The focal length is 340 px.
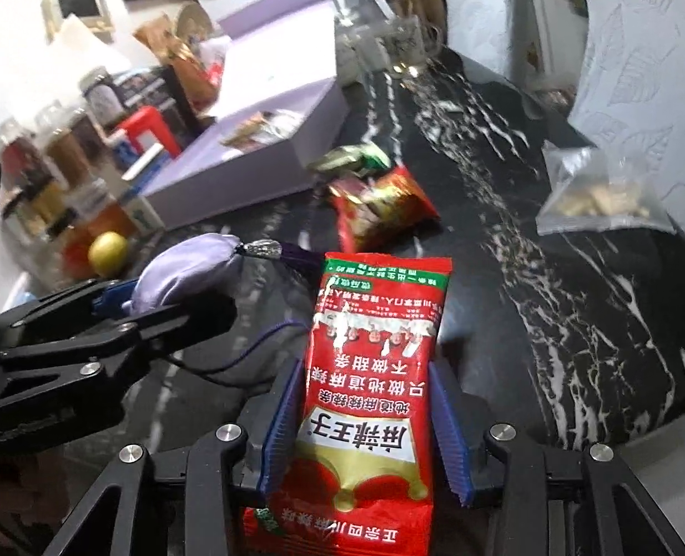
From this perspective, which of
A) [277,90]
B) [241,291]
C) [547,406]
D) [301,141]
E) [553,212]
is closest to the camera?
[547,406]

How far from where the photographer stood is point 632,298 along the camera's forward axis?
130 millimetres

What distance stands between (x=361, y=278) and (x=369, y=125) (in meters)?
0.32

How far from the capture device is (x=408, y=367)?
112mm

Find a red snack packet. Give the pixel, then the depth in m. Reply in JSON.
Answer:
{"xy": [373, 396], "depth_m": 0.107}

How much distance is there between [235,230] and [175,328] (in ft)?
0.74

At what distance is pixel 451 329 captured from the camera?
6.51 inches

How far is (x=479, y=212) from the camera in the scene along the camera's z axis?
216mm

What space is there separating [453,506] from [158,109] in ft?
2.28

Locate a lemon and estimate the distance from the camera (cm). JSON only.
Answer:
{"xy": [108, 252], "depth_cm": 35.6}

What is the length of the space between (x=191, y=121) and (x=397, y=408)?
658 millimetres

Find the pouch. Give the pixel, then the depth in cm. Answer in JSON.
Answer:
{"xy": [179, 274], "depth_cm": 12.1}

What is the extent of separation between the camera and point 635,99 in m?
0.32

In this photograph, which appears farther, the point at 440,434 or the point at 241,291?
the point at 241,291

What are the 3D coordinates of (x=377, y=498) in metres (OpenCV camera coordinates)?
(0.010, 0.067, 0.089)

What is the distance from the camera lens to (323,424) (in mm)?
104

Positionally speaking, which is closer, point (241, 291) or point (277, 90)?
point (241, 291)

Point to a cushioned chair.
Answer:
[678,80]

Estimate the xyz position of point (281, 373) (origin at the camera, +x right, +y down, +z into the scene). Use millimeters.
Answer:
(-20, 30, 105)

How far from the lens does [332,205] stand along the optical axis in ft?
0.94

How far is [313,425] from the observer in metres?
0.10
